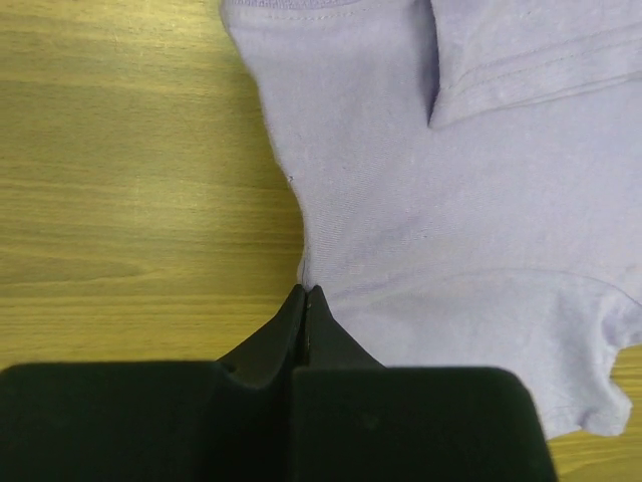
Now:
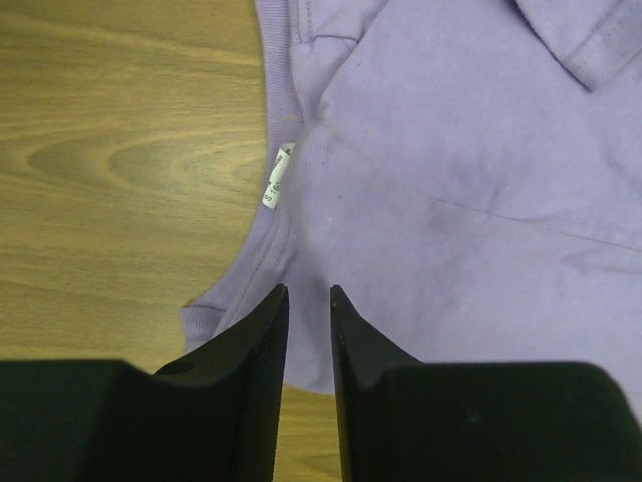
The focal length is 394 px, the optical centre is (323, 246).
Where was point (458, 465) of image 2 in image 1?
on the gripper
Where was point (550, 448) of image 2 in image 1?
on the gripper
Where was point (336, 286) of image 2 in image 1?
on the gripper
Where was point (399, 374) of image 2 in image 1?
on the gripper
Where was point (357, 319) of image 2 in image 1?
on the gripper
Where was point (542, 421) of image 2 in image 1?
on the gripper
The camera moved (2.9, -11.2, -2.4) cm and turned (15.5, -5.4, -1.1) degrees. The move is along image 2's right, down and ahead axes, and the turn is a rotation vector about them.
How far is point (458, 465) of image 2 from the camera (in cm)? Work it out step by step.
Match in image 1: it moves with the camera, so can't triangulate
Estimated depth ≈ 2.9 cm
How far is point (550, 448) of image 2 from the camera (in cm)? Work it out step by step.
Match in image 1: it moves with the camera, so can't triangulate
Estimated depth ≈ 3.0 cm
